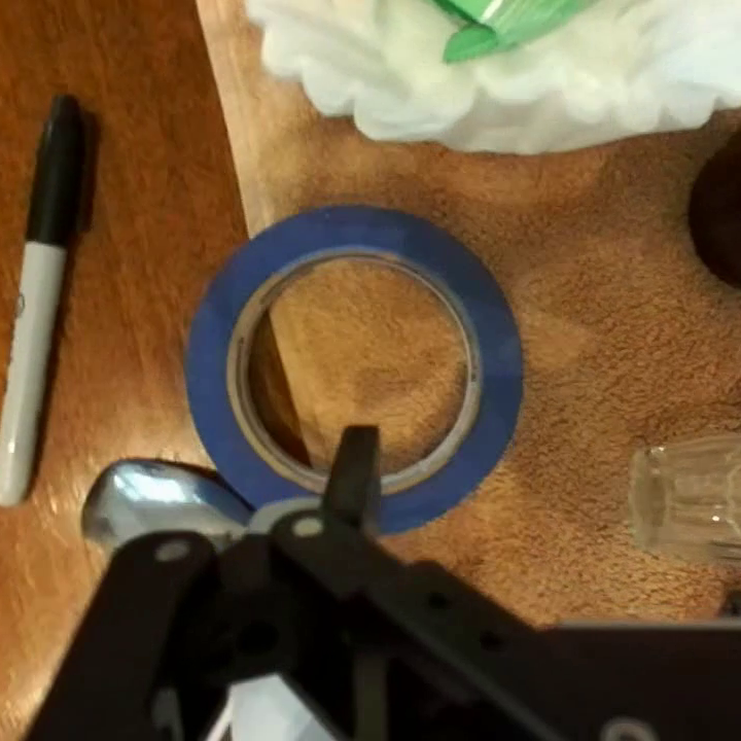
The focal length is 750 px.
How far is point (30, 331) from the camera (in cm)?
24.3
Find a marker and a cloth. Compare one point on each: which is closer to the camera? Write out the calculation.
Marker: at (37, 310), depth ≈ 24.3 cm
Cloth: at (585, 269), depth ≈ 27.7 cm
Comparison: 24.3 < 27.7
Closer to the camera: marker
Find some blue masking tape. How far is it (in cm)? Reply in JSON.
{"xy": [501, 361], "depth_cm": 24.6}
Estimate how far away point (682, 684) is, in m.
0.086
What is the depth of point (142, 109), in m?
0.259
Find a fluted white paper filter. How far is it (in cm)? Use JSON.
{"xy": [523, 103], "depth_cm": 21.0}
